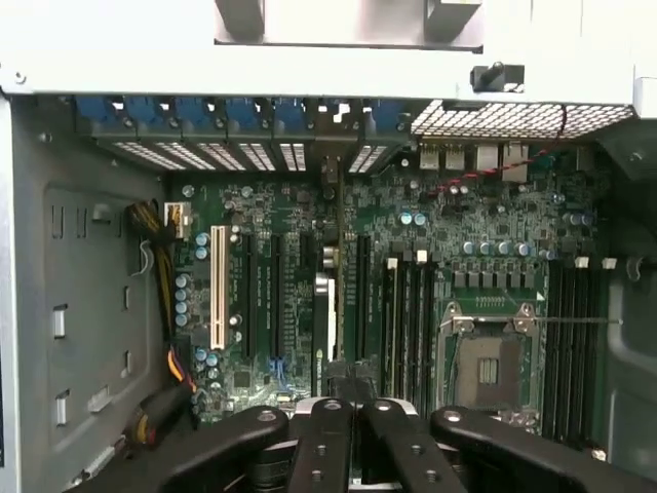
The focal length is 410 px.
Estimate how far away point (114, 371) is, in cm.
22.0
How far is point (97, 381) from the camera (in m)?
0.202
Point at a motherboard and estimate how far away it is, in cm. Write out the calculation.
Position in the image: (407, 272)
Edge pixels: (176, 283), (549, 292)
Apparent size = sqrt((549 - 176)^2 + (292 - 283)^2) = 373 px
Actual size ≈ 27.3 cm
Distance from the camera = focal length * actual size / apparent size = 410 * 27.3 / 373 = 30.0 cm
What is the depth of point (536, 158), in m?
0.288
